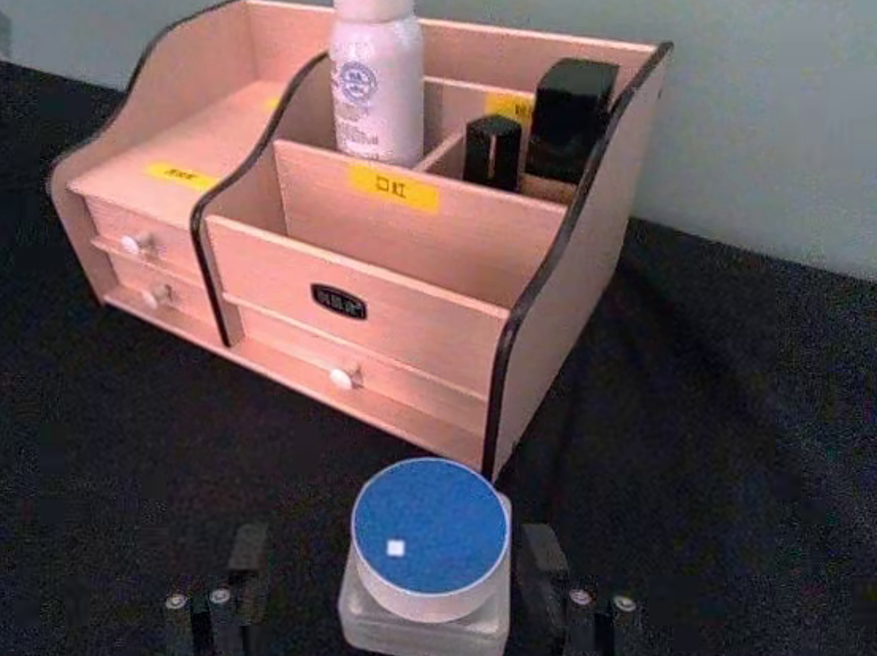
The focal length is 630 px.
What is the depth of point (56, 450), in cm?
32.0
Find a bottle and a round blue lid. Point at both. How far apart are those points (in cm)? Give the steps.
Bottle: at (378, 34), depth ≈ 27.0 cm
Round blue lid: at (430, 528), depth ≈ 21.2 cm
Gap across the image ≈ 19.8 cm
Depth gap = 27.0 - 21.2 = 5.8 cm
Straight-line distance = sqrt(gap across the image^2 + depth gap^2) = sqrt(19.8^2 + 5.8^2) = 20.6 cm
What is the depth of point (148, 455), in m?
0.31
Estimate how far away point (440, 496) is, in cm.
22.1
